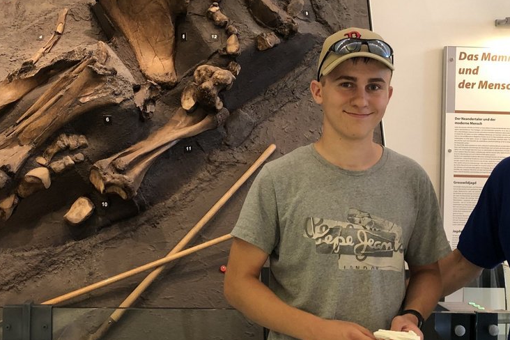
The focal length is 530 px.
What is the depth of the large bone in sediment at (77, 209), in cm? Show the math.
Edge pixels: (90, 199), (68, 223)
Actual size ≈ 18.5 cm
Size in the image = √((90 − 68)² + (223 − 199)²) = 33 px
Depth = focal length × actual size / size in the image = 530 × 18.5 / 33 = 297.1 cm
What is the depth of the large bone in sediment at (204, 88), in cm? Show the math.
Edge pixels: (209, 64), (189, 111)
Actual size ≈ 30.0 cm
Size in the image = √((209 − 189)² + (111 − 64)²) = 51 px
Depth = focal length × actual size / size in the image = 530 × 30.0 / 51 = 311.8 cm
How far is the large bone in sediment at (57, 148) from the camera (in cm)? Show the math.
Edge pixels: (35, 159), (85, 137)
Actual size ≈ 31.2 cm
Size in the image = √((85 − 35)² + (159 − 137)²) = 55 px
Depth = focal length × actual size / size in the image = 530 × 31.2 / 55 = 300.7 cm
